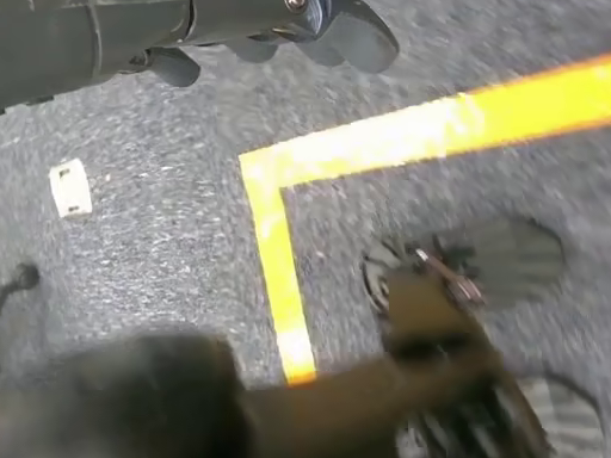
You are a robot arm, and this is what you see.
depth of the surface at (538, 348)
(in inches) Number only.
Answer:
24.5
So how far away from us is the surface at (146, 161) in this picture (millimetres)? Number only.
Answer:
941
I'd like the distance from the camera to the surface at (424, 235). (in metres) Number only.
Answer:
0.669
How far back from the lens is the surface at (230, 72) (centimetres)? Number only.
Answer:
78.9
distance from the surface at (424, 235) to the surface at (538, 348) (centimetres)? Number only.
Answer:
18.4
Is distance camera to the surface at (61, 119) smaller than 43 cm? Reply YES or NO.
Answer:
NO
